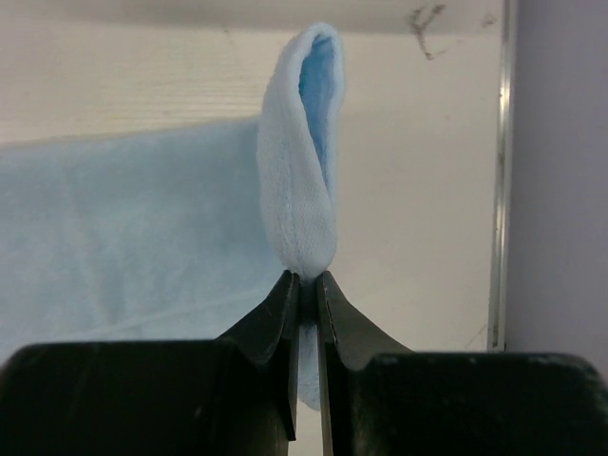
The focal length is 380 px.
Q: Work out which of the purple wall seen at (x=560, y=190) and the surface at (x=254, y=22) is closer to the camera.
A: the surface at (x=254, y=22)
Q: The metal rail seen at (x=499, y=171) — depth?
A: roughly 397mm
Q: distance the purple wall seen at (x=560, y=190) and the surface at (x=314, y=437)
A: roughly 360mm
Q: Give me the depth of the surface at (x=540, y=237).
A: roughly 420mm
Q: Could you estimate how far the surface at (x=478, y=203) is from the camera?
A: roughly 389mm
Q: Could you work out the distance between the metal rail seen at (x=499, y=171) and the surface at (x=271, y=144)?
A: roughly 340mm
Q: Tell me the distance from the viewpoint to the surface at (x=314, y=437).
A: roughly 375mm
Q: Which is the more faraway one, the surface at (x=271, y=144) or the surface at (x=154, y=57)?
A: the surface at (x=154, y=57)
